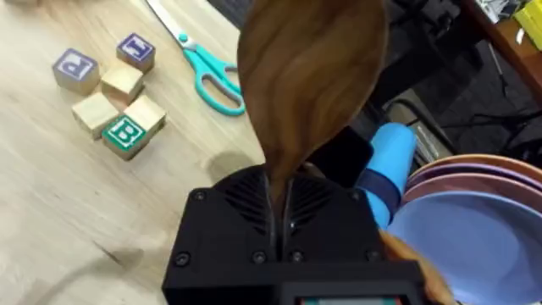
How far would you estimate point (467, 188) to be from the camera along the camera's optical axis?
31.0cm

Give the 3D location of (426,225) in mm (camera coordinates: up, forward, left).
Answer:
(-92, 365, -178)

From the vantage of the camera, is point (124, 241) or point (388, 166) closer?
point (124, 241)

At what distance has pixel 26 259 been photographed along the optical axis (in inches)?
10.35

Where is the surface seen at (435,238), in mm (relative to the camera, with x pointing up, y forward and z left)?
(-108, 370, -192)

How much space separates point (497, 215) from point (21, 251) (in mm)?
450

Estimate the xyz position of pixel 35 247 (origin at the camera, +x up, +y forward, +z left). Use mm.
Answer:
(-86, 268, 207)

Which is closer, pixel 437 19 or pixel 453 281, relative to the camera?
pixel 453 281

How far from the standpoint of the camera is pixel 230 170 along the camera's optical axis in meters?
0.367

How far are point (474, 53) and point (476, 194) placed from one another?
278.1cm

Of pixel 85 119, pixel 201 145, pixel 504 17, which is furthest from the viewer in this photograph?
pixel 504 17

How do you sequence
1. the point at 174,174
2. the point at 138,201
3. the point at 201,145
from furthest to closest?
the point at 201,145 > the point at 174,174 > the point at 138,201

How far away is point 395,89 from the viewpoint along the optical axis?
1.516 meters

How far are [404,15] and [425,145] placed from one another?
0.927 metres

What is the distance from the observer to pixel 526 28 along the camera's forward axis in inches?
44.19

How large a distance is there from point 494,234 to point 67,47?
50.5 cm

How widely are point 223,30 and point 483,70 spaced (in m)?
2.766

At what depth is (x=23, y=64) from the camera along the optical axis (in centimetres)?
31.1

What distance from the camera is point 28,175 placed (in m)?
0.282

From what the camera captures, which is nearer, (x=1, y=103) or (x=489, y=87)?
(x=1, y=103)

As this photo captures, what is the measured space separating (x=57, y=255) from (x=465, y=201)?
398mm

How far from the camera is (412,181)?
36.6 cm

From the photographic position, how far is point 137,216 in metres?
0.309
